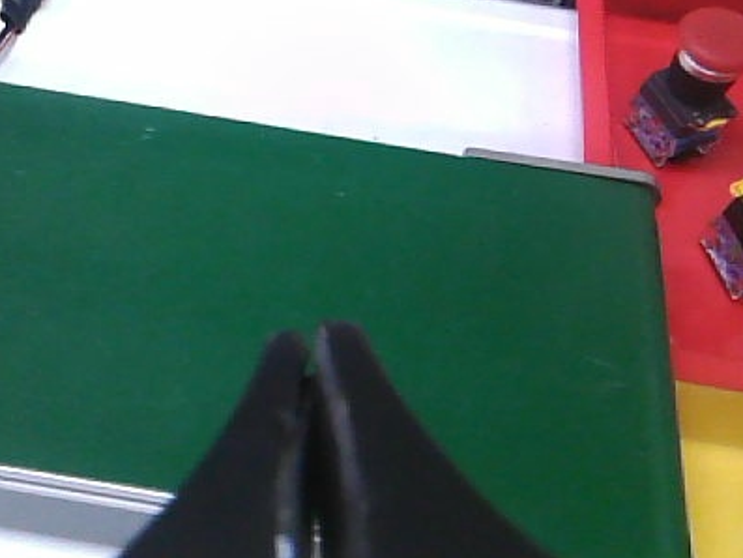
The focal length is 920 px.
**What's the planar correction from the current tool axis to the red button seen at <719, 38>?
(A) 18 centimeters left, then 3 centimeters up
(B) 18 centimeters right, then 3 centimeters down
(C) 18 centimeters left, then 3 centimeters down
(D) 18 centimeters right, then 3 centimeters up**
B

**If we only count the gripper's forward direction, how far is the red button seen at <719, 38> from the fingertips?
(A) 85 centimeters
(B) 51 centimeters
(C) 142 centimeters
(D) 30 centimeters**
D

